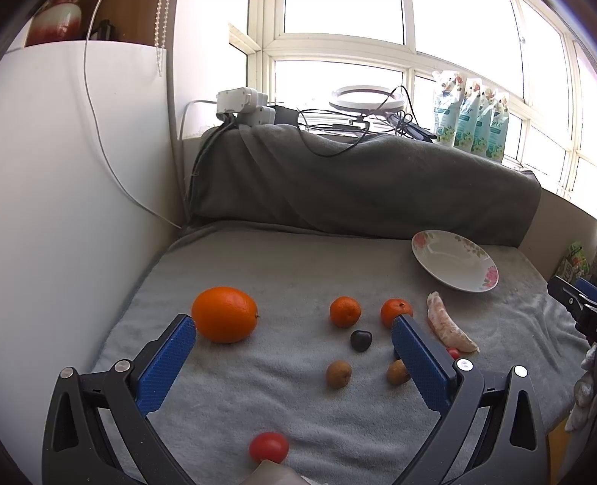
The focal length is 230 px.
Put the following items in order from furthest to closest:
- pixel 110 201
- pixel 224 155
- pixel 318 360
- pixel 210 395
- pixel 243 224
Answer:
1. pixel 243 224
2. pixel 224 155
3. pixel 110 201
4. pixel 318 360
5. pixel 210 395

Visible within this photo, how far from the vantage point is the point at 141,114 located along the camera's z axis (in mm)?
273

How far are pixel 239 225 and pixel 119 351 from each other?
0.32 metres

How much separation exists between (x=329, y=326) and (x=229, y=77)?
832 millimetres

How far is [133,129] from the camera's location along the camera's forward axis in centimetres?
26.4

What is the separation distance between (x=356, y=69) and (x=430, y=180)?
907 millimetres

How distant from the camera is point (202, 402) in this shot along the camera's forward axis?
16.9cm

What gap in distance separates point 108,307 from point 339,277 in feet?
1.13

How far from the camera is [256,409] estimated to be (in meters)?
0.17

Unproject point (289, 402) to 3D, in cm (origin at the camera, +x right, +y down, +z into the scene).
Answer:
(-0.7, 14.9, 18.1)

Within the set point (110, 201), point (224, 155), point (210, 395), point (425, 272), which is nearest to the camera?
point (210, 395)

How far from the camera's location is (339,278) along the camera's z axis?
1.110 ft

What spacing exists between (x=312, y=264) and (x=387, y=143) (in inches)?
9.17

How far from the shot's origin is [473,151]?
1.593 ft

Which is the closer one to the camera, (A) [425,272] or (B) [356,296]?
(B) [356,296]

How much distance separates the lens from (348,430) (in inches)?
6.00

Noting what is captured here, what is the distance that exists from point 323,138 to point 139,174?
30.2 cm

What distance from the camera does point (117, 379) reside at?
50mm

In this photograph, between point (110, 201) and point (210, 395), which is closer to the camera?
point (210, 395)

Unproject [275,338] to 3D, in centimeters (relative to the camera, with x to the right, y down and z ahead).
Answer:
(-2.5, 10.8, 24.6)

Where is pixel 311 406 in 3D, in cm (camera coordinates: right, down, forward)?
(1.3, 15.1, 17.6)

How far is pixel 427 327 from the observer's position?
0.25 metres
